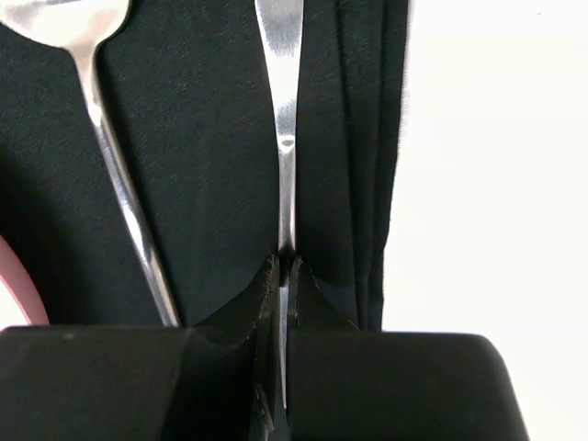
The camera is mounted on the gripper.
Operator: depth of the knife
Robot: 12.5 cm
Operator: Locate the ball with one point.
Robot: Not in the image
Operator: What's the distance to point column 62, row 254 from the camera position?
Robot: 15.0 cm
